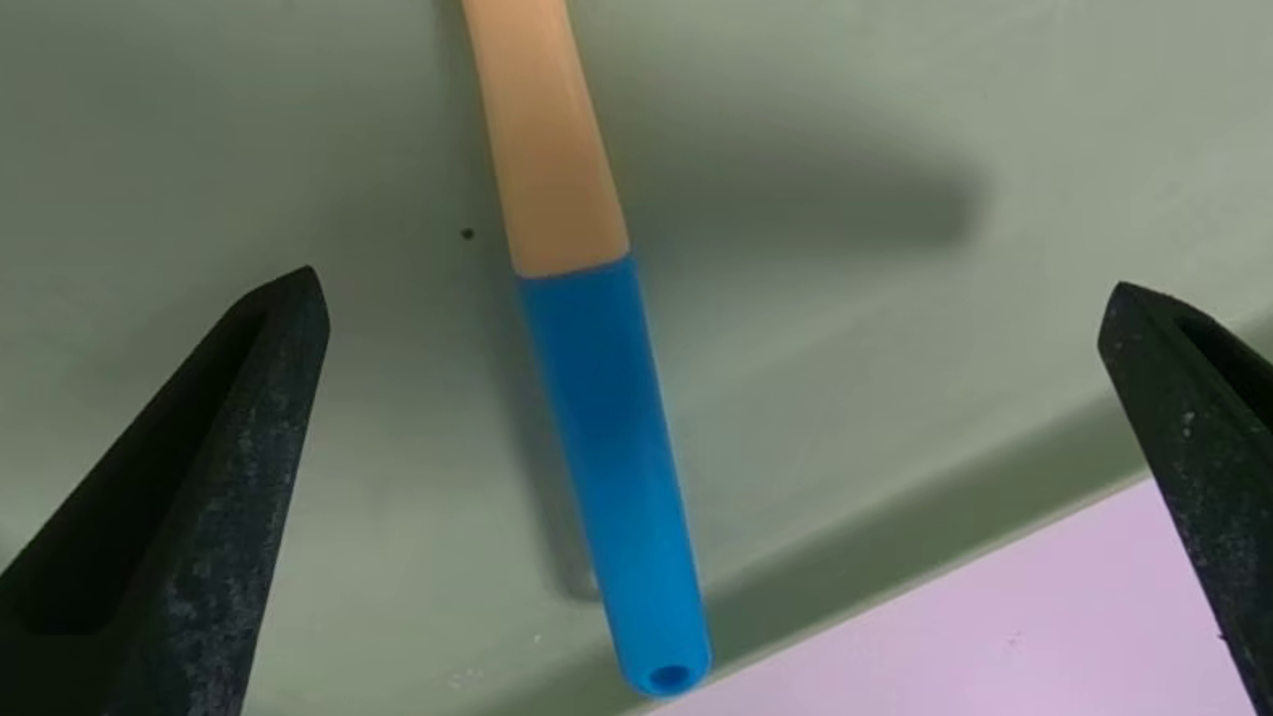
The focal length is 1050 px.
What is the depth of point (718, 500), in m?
0.161
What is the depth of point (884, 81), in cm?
12.4
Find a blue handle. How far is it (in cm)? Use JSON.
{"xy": [583, 306], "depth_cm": 12.1}
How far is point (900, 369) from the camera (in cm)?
15.1
